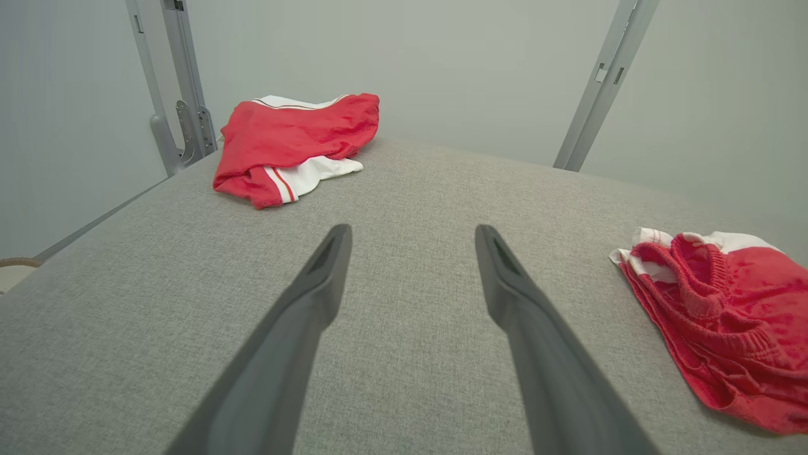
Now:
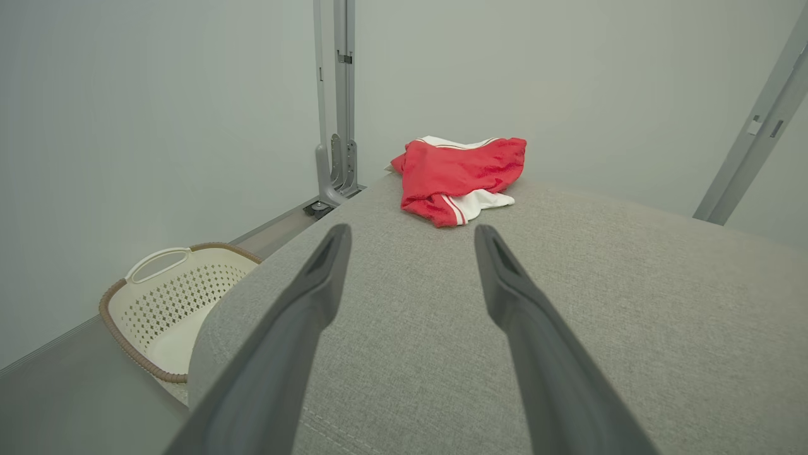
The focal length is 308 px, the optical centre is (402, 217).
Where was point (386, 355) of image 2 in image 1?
[147, 399]
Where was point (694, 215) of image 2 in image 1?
[554, 164]
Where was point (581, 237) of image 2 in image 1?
[428, 200]
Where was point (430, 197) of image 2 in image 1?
[248, 172]
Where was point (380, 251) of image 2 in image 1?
[171, 252]
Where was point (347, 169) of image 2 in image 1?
[204, 142]
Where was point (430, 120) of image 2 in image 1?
[292, 78]
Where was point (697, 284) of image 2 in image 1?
[537, 236]
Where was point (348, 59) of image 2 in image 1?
[179, 5]
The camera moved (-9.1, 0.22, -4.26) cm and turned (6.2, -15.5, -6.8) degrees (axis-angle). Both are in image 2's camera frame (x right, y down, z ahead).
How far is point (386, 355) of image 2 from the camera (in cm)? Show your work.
Match in image 1: (147, 399)
Lens distortion: too large to triangulate
Depth ≈ 22.1 cm
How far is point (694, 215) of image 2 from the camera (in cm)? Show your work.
Match in image 1: (554, 164)
Lens distortion: too large to triangulate
Depth ≈ 64.2 cm
